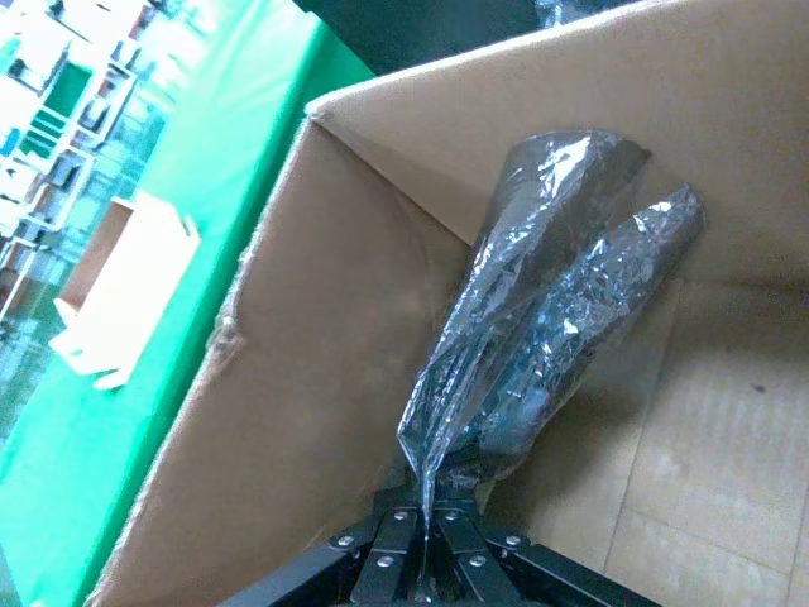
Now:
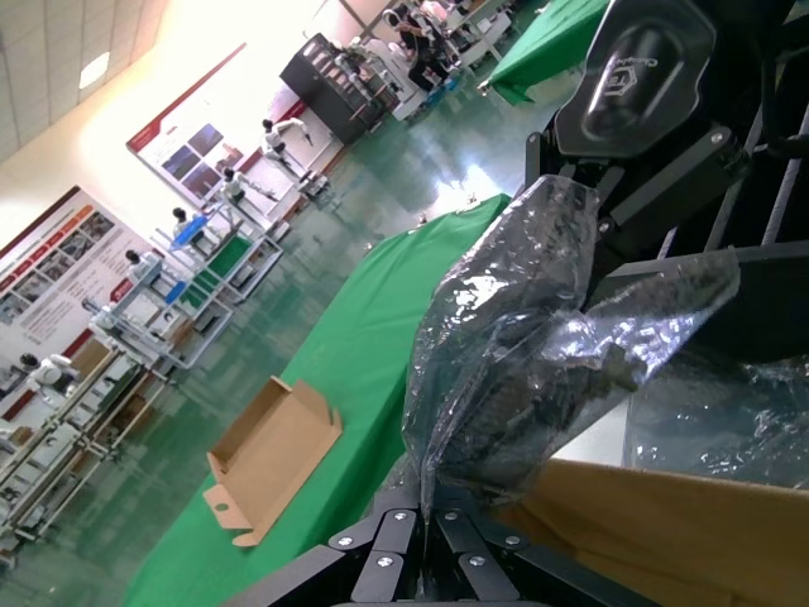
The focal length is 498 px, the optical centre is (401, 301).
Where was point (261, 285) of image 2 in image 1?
[119, 122]
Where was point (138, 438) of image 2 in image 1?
[23, 313]
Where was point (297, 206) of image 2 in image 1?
[142, 18]
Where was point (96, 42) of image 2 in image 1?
out of view
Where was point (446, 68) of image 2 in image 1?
out of view
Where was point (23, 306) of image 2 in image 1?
out of view
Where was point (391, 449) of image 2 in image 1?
hidden
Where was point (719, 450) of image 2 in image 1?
hidden
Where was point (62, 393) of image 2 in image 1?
out of view
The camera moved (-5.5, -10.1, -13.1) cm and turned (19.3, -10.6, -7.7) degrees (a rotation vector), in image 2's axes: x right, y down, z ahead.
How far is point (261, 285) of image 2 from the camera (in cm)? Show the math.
In image 1: (119, 122)
Lens distortion: small
Without the rotation = (119, 122) rotated by (-19.3, 10.6, 7.7) degrees = (256, 278)
Parallax in y = 278 − 285 = -7 px, too small to triangulate
Estimated depth ≈ 663.6 cm
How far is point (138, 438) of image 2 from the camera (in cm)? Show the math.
In image 1: (23, 313)
Lens distortion: small
Without the rotation = (23, 313) rotated by (-19.3, 10.6, 7.7) degrees = (129, 434)
Parallax in x = 129 − 138 = -9 px, too small to triangulate
Estimated depth ≈ 572.7 cm
